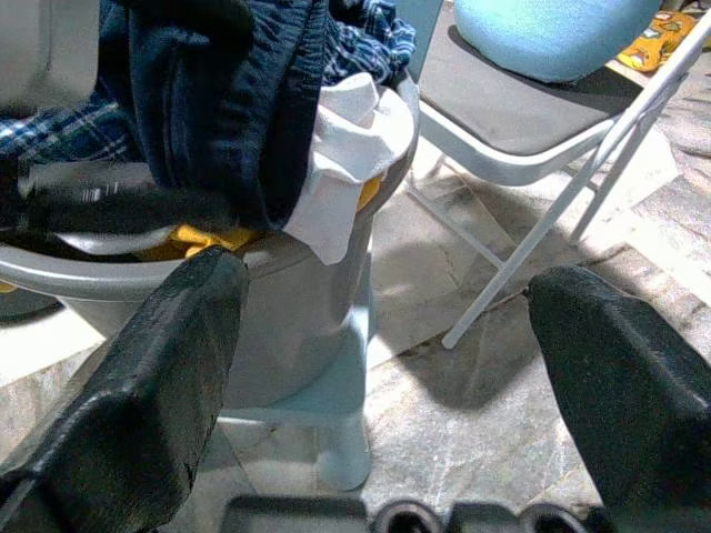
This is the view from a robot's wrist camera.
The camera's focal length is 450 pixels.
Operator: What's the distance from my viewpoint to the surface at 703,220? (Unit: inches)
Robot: Its depth is about 42.4 inches.
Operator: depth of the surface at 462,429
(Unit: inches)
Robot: 30.0 inches.
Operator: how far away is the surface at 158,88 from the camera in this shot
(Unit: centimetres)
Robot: Maybe 18.2 centimetres.
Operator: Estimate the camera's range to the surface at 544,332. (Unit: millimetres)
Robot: It's 98 millimetres away.
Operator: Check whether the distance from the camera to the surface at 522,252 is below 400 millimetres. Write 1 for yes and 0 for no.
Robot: 0
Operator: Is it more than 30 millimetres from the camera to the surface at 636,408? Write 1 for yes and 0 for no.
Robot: 1
